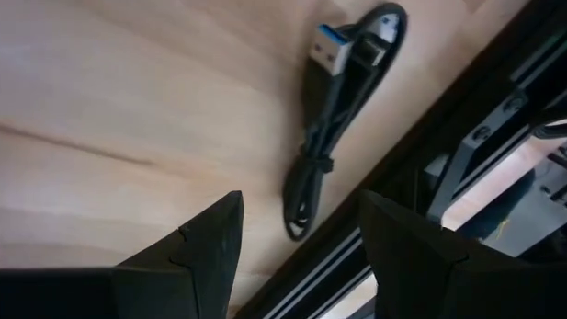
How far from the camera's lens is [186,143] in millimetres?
131

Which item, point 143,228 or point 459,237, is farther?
point 143,228

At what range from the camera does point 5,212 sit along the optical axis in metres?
0.123

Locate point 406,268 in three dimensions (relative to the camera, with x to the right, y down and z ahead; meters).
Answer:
(0.031, 0.027, 0.076)

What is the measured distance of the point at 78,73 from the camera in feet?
0.321

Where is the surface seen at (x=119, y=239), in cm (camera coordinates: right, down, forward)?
(-8.6, 4.2, 15.6)

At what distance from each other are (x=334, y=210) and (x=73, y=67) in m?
0.163

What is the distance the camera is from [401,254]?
78mm

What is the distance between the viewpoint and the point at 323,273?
0.721 feet

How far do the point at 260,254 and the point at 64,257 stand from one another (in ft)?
0.376

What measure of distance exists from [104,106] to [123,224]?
69 mm

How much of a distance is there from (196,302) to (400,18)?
12.5cm

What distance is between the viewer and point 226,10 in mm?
101

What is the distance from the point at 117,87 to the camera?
0.345ft

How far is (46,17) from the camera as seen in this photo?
85 millimetres

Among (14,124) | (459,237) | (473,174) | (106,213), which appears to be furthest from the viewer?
(473,174)

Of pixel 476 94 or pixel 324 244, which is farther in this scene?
pixel 324 244

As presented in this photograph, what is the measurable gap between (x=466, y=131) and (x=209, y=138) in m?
0.130

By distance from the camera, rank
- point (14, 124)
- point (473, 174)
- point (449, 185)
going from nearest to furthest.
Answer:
point (14, 124) < point (449, 185) < point (473, 174)

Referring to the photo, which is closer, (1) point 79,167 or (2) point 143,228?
(1) point 79,167

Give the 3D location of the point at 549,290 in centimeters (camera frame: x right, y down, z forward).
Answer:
(3.6, 1.8, 4.1)

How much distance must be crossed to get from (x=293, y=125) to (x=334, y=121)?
1.9cm

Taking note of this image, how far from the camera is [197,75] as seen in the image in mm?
112
